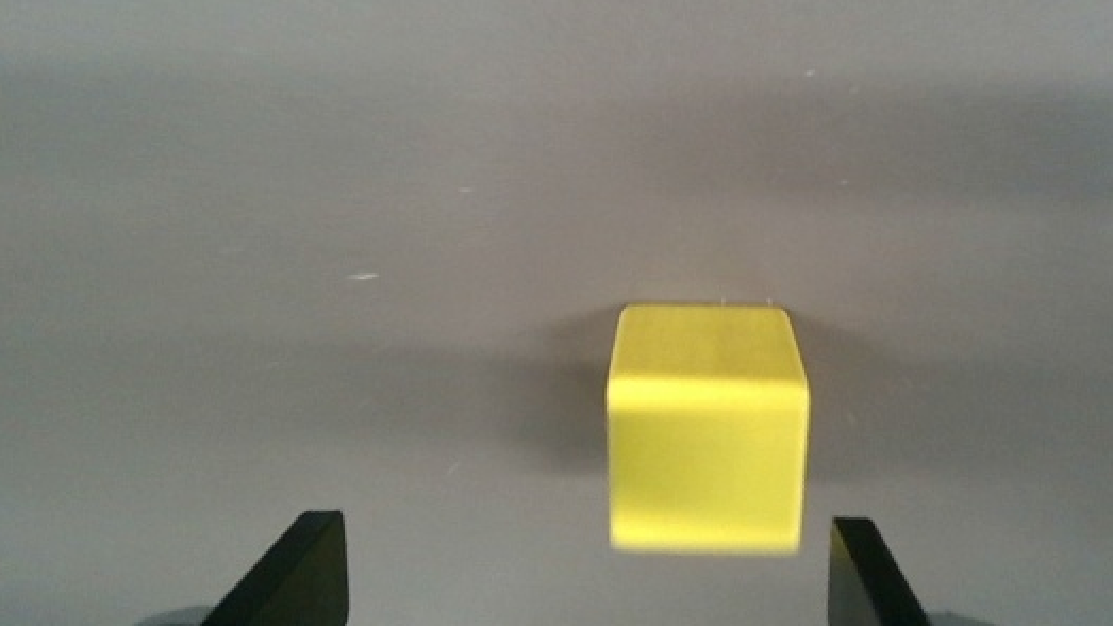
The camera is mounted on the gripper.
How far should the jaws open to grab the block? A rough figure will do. 5 centimetres, roughly.
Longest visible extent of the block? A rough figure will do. Somewhere around 7 centimetres.
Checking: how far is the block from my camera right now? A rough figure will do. About 20 centimetres.
